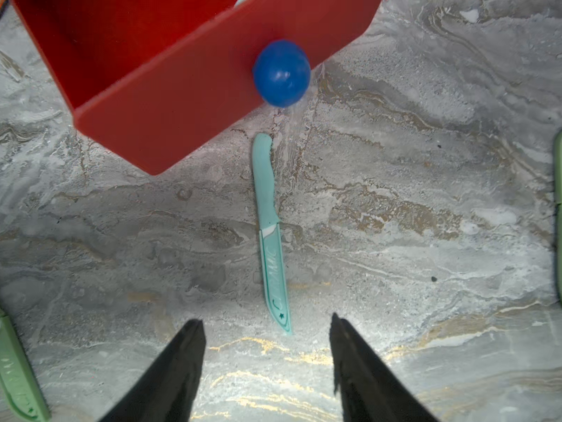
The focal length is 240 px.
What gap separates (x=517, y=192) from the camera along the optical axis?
23.6 centimetres

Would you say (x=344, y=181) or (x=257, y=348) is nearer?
(x=257, y=348)

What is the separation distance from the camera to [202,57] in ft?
0.294

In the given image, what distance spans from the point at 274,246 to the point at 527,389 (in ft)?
0.749

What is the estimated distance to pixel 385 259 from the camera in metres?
0.219

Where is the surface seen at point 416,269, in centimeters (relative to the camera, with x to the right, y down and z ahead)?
(11.9, 4.8, 21.9)

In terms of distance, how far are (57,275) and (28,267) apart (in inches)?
1.10

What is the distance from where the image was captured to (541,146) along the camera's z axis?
0.246m

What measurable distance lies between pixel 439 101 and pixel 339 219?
0.161 meters

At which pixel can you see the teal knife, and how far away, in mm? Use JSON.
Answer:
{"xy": [270, 234], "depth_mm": 212}

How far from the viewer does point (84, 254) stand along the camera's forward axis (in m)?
0.206

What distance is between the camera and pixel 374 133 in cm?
24.1

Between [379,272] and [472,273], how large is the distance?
0.082m

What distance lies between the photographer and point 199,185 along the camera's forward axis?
0.222 metres

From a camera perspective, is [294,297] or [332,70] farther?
[332,70]

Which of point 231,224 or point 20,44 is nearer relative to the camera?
point 231,224

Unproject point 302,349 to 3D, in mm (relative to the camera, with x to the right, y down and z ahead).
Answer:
(17, 107, 203)

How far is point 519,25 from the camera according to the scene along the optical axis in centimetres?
27.3
